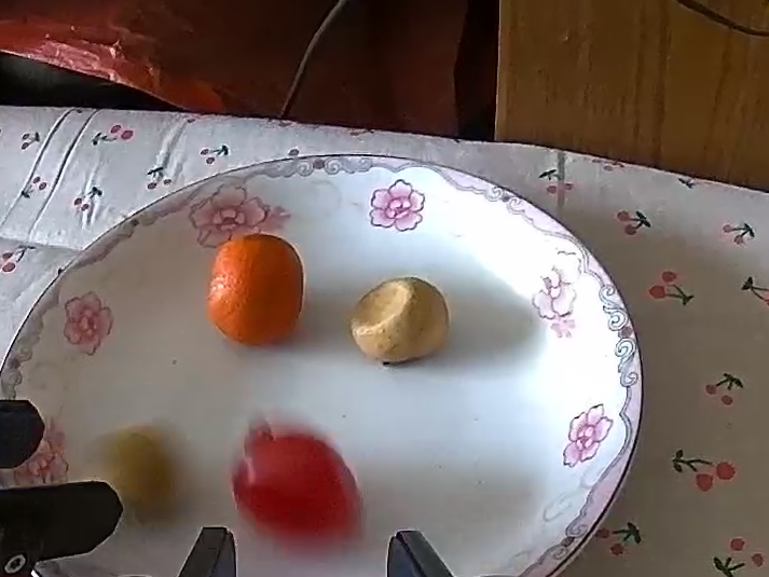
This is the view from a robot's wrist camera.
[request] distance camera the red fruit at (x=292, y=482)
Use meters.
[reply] 0.201 meters
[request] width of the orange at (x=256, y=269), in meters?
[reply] 0.029 meters
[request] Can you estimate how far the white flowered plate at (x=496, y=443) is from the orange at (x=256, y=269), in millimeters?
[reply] 87 millimeters
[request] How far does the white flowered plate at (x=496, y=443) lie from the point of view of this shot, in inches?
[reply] 8.6 inches
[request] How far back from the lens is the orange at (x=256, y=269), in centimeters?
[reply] 23.8 centimeters
